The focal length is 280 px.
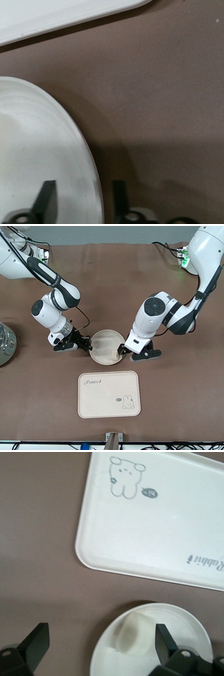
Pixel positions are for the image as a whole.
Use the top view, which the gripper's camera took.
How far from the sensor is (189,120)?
0.17m

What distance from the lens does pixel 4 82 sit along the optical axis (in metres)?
0.20

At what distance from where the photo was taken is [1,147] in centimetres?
22.8

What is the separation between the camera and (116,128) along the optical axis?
7.70 inches

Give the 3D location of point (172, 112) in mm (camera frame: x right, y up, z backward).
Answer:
(38, 0, -178)

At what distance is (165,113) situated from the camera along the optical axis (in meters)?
0.18

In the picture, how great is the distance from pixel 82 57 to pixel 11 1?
100 mm

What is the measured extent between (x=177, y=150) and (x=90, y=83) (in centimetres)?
7.9

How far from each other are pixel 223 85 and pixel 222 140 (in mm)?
32

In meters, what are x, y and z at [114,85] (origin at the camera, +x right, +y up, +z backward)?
(0.002, 0.019, -0.198)

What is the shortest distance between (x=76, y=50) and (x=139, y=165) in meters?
0.10

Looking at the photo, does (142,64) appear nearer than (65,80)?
Yes

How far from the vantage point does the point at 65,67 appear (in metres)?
0.22

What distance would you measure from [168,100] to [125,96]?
0.03m

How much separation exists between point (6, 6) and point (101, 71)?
0.12 m

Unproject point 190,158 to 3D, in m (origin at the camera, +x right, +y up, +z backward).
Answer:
(0.048, -0.028, -0.172)

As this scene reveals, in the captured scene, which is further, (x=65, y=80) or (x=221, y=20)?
(x=65, y=80)

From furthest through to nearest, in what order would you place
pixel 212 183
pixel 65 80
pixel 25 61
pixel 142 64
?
pixel 25 61 > pixel 65 80 > pixel 142 64 > pixel 212 183

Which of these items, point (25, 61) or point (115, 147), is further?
point (25, 61)

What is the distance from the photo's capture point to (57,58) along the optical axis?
22.3 cm

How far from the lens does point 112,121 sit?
19.8 cm

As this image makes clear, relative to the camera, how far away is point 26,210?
0.13 meters

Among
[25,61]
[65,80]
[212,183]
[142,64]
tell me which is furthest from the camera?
[25,61]
